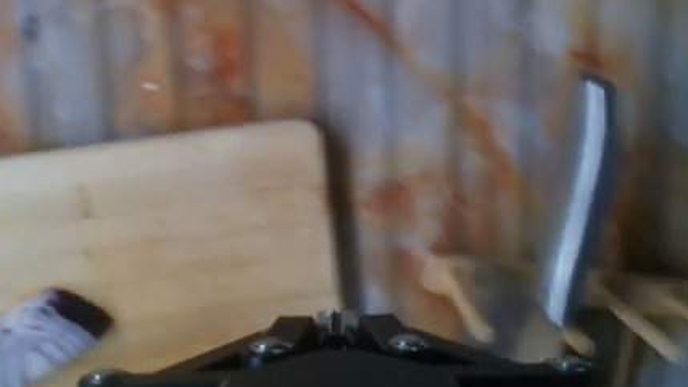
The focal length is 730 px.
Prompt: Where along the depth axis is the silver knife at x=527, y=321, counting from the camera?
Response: 17.0 inches

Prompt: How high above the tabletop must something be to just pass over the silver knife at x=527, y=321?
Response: 3.8 inches

